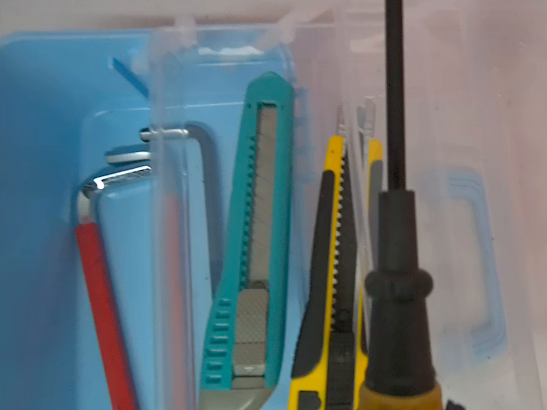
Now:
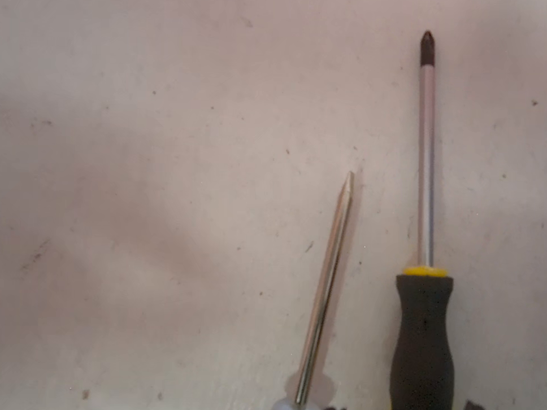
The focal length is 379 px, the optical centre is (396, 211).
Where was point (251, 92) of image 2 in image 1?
out of view
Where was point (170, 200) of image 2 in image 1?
out of view
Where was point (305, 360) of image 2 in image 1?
out of view
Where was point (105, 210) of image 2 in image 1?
out of view
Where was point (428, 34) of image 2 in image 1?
out of view
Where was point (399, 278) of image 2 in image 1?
out of view
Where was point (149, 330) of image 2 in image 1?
out of view
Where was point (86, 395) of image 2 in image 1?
out of view
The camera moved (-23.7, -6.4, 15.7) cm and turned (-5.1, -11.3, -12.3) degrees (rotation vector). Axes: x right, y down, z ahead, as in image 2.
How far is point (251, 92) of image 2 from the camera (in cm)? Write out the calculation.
Same point in image 1: out of view, so can't triangulate
Depth by eye ≈ 13.3 cm
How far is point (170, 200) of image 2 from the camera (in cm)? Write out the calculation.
Same point in image 1: out of view, so can't triangulate
Depth by eye ≈ 13.1 cm
